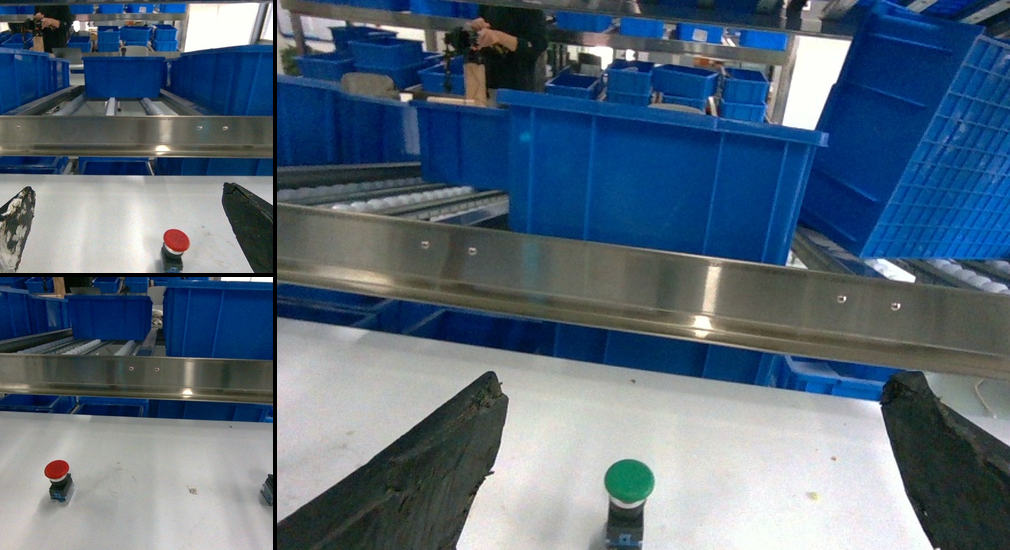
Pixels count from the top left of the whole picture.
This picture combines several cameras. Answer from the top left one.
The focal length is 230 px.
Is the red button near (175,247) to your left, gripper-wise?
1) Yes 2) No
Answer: 2) No
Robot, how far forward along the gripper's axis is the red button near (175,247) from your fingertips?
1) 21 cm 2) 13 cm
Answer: 2) 13 cm
